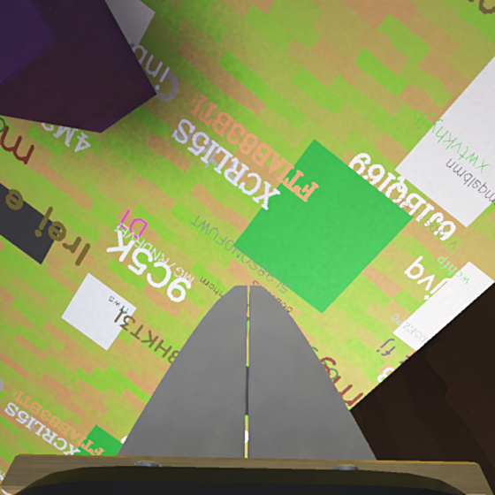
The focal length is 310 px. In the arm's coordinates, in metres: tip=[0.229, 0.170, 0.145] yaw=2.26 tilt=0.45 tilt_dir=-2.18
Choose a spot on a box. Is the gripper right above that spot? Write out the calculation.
Box: at (67, 64)
Spot straight below the gripper: (266, 239)
Gap right in the picture ≈ -0.073 m
Gap up in the picture ≈ 0.082 m
Picture right, in the arm's axes = (cos(yaw), sin(yaw)) = (cos(2.26), sin(2.26)) = (-0.636, 0.772)
Picture up, in the arm's axes = (-sin(yaw), cos(yaw)) = (-0.772, -0.636)
Move = gap right × picture right + gap up × picture up = -0.073 × (-0.636, 0.772) + 0.082 × (-0.772, -0.636) = (-0.017, -0.109) m
New position = tip + move = (0.229, 0.170) + (-0.017, -0.109) = (0.212, 0.061) m
Length of the move = √((-0.017)² + (-0.109)²) = 0.110 m
Lined up (within 0.02 m)? 0.110 ≥ 0.02, so no
